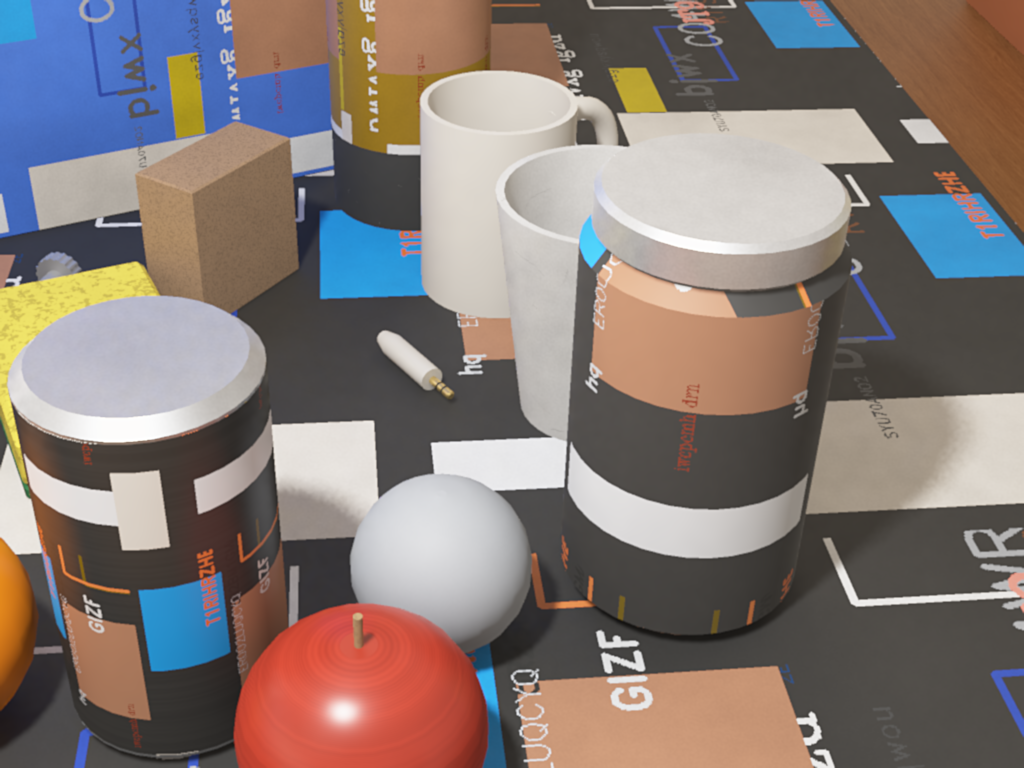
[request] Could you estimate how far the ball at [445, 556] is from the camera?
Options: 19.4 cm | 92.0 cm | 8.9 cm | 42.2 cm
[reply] 42.2 cm
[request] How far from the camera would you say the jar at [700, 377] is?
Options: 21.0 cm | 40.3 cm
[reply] 40.3 cm
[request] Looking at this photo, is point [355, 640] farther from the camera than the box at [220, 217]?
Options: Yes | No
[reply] No
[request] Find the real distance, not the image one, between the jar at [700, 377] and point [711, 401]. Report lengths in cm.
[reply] 0.9 cm
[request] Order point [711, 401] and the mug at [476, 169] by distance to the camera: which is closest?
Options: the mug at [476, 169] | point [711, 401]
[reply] point [711, 401]
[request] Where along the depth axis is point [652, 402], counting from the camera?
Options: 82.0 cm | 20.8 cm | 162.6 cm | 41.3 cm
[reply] 41.3 cm
